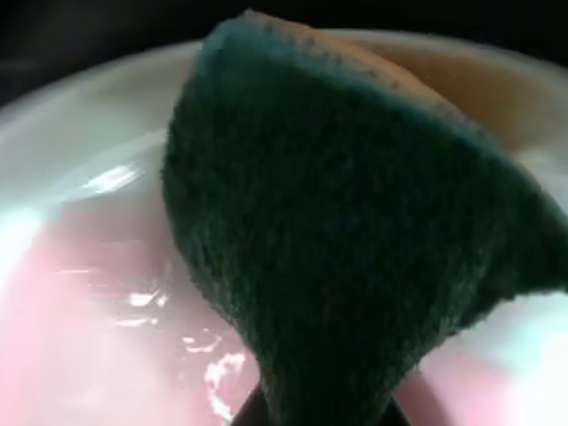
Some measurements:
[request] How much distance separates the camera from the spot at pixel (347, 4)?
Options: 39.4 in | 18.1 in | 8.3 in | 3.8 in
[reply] 3.8 in
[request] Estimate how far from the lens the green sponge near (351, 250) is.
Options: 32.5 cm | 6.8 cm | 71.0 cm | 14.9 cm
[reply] 6.8 cm
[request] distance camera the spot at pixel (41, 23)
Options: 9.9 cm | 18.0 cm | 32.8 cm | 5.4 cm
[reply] 9.9 cm
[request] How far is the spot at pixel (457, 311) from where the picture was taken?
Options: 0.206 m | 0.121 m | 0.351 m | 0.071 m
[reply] 0.071 m
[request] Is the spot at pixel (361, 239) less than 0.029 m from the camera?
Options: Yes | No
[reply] No
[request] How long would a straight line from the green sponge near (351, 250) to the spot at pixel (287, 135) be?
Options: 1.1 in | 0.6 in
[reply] 0.6 in
